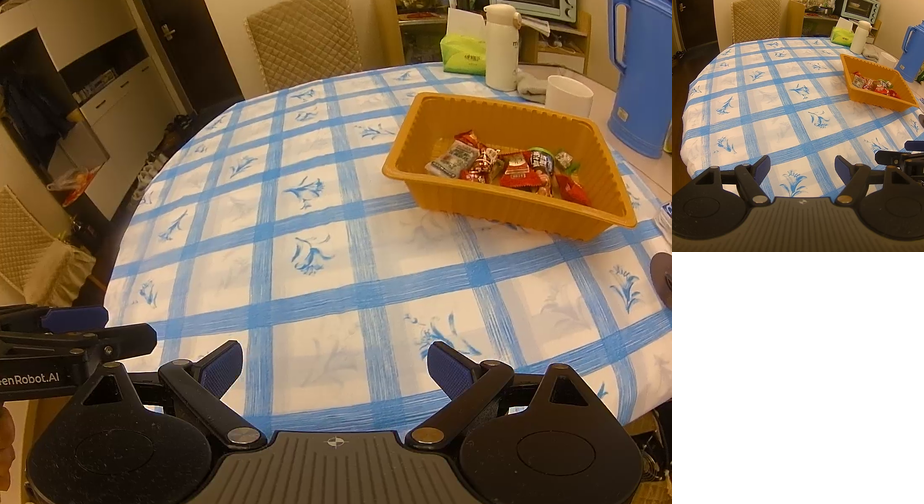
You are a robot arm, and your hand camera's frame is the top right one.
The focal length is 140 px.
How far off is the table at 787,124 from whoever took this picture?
34.2 cm.
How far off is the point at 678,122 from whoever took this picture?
113.0 cm.
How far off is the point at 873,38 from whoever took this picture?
123.0 cm.
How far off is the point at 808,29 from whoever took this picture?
130.2 cm.
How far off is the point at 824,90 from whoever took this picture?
42.9 cm.
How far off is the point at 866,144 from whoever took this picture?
32.9 cm.
